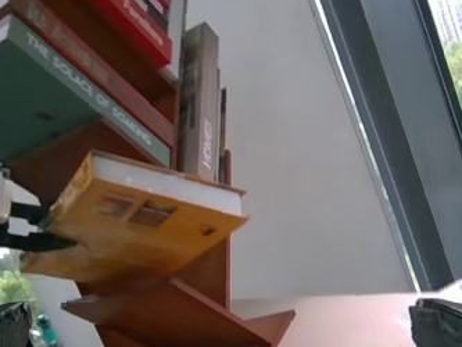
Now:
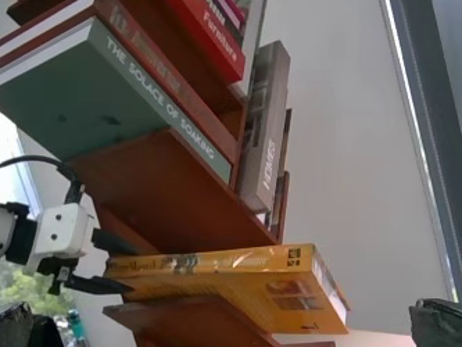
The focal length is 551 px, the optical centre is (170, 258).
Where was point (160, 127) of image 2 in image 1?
[92, 117]
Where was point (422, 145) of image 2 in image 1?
[357, 112]
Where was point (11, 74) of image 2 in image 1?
out of view
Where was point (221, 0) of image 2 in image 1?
out of view
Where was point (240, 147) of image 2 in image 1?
[177, 130]
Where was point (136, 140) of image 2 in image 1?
[72, 134]
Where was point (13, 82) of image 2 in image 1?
out of view
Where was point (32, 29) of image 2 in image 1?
out of view
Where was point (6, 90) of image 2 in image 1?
out of view
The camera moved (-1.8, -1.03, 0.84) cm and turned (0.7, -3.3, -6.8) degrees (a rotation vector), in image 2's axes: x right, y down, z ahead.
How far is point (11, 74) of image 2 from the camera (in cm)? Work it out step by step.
Same point in image 1: out of view, so can't triangulate
Depth ≈ 52.5 cm
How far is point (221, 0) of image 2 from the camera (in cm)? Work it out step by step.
Same point in image 1: out of view, so can't triangulate
Depth ≈ 60.5 cm
